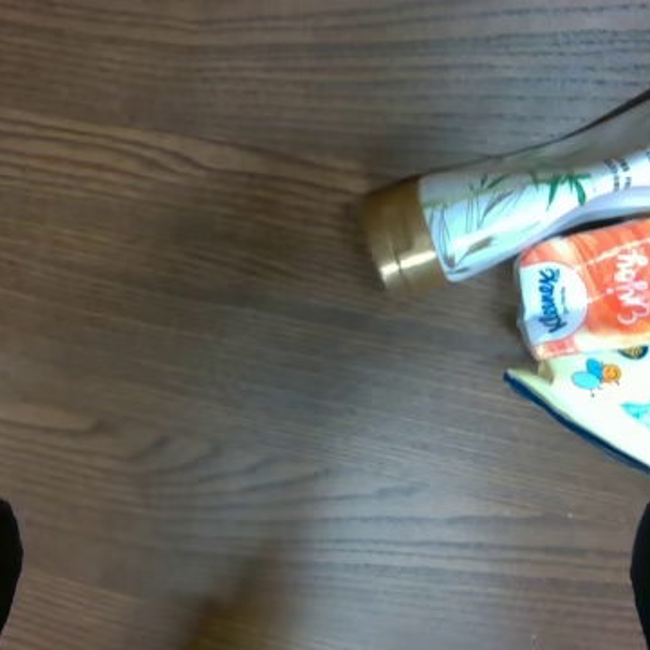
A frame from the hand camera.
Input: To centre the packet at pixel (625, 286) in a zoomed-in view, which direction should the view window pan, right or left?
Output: right
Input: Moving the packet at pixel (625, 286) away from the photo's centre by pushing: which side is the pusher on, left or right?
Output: left
